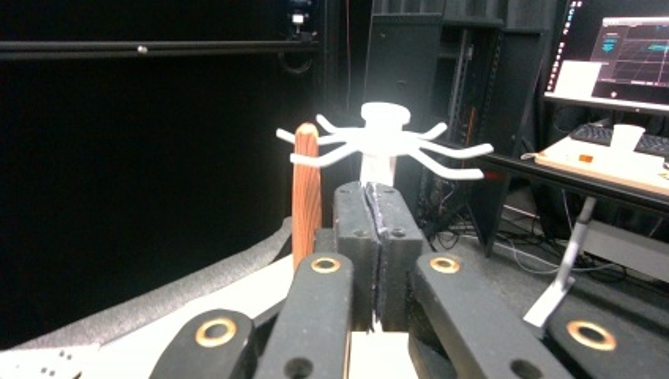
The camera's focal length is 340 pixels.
Input: Find the depth of the wooden handle @ x=306, y=190.
Output: 0.20 m
Input: what is distance between the hooks @ x=384, y=142 and the spot at pixel x=429, y=63
Output: 1.32 m
Input: What's the depth of the hooks @ x=384, y=142 in this frame?
Output: 0.17 m
Input: Now find how far the monitor @ x=622, y=54 is from the wooden handle @ x=306, y=190.
Output: 1.49 m
Input: If you measured from the camera, would the spot at pixel x=556, y=285 or the monitor @ x=622, y=54 be closer?
Output: The monitor @ x=622, y=54
Input: From where this photo was taken, how far away is the spot at pixel x=104, y=288?
Output: 1.25 m
Input: Guess how far the spot at pixel x=207, y=302 is from the lens.
Output: 0.66 m
Input: which is deeper the spot at pixel x=647, y=30 or the spot at pixel x=620, y=232
Output: The spot at pixel x=620, y=232
